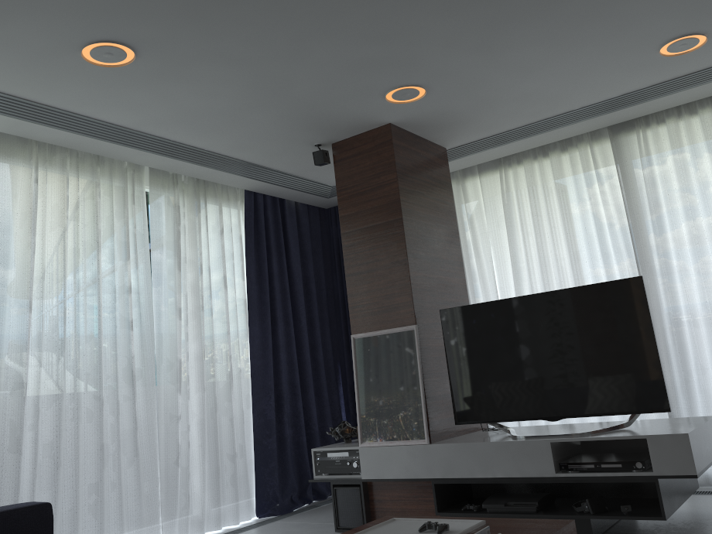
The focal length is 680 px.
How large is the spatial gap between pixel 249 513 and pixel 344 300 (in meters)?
2.05

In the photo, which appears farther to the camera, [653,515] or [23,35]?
[653,515]

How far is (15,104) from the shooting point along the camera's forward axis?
3.63 m

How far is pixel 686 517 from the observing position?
12.8ft

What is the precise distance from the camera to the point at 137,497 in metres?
4.38

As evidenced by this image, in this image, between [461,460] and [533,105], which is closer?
[461,460]

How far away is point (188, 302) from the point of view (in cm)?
507

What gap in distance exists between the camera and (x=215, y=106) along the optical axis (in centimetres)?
395

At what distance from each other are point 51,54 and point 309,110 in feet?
5.03

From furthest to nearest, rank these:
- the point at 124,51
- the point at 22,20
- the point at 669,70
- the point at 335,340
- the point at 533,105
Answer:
the point at 335,340 > the point at 533,105 > the point at 669,70 > the point at 124,51 > the point at 22,20

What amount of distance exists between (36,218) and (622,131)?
4.11m

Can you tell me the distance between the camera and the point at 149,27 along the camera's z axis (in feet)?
9.92

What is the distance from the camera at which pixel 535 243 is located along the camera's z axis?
5.46m

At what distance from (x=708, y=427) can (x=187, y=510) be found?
10.6 ft

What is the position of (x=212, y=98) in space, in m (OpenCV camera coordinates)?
(-0.82, -0.96, 3.84)

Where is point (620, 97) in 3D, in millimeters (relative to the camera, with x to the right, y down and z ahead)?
(1758, -1124, 4505)

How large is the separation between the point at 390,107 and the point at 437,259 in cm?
110

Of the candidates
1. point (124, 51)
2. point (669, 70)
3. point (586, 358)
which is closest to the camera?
point (124, 51)

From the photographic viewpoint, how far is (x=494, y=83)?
13.3ft

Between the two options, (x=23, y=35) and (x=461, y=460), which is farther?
(x=461, y=460)

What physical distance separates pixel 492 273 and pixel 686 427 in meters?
2.25

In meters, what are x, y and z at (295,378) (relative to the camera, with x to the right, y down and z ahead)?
(-0.50, 0.92, 5.75)

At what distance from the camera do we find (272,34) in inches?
126
